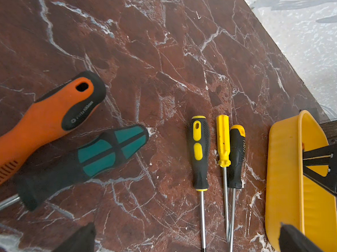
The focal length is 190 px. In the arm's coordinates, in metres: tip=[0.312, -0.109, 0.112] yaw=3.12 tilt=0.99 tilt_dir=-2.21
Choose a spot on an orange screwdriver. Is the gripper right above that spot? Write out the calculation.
Orange screwdriver: pixel (30, 134)
Where the gripper would land: (108, 215)
Offset right in the picture ≈ -0.065 m
Offset up in the picture ≈ 0.054 m
Picture right, in the arm's axes = (cos(yaw), sin(yaw)) = (cos(3.12), sin(3.12)) = (-1.000, 0.022)
Picture up, in the arm's axes = (-sin(yaw), cos(yaw)) = (-0.022, -1.000)
Move = offset right · picture right + offset up · picture up = -0.065 · (-1.000, 0.022) + 0.054 · (-0.022, -1.000) = (0.064, -0.055) m
Target = tip + move = (0.312, -0.109) + (0.064, -0.055) = (0.376, -0.164) m
Distance to move = √(0.064² + (-0.055)²) = 0.084 m
Lined up (within 0.02 m)? 0.084 ≥ 0.02, so no
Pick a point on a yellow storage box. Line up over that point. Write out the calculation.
Yellow storage box: pixel (285, 181)
Where the gripper would land: (108, 215)
Offset right in the picture ≈ 0.266 m
Offset up in the picture ≈ 0.030 m
Picture right, in the arm's axes = (cos(yaw), sin(yaw)) = (cos(3.12), sin(3.12)) = (-1.000, 0.022)
Picture up, in the arm's axes = (-sin(yaw), cos(yaw)) = (-0.022, -1.000)
Move = offset right · picture right + offset up · picture up = 0.266 · (-1.000, 0.022) + 0.030 · (-0.022, -1.000) = (-0.267, -0.024) m
Target = tip + move = (0.312, -0.109) + (-0.267, -0.024) = (0.045, -0.133) m
Distance to move = √((-0.267)² + (-0.024)²) = 0.268 m
Lined up before the move (within 0.02 m)? 0.268 ≥ 0.02, so no
